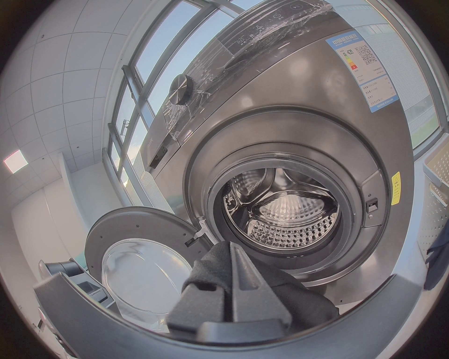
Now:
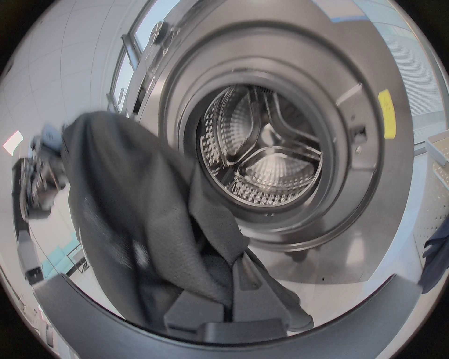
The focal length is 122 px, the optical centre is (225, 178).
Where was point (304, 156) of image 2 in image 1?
[316, 195]
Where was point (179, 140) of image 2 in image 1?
[208, 203]
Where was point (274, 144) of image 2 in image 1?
[287, 185]
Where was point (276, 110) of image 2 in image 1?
hidden
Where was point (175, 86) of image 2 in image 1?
[204, 154]
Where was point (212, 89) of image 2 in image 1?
[250, 168]
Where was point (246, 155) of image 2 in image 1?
[259, 196]
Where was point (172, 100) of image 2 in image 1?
[201, 166]
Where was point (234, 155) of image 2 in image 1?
[247, 196]
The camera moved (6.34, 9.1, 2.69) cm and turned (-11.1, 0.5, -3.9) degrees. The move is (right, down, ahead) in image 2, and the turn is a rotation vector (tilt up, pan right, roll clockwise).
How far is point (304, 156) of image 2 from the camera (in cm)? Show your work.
In image 1: (316, 195)
Lens distortion: too large to triangulate
Depth by eye ≈ 40.4 cm
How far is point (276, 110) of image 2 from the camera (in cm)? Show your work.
In image 1: hidden, so can't triangulate
Depth by eye ≈ 37.5 cm
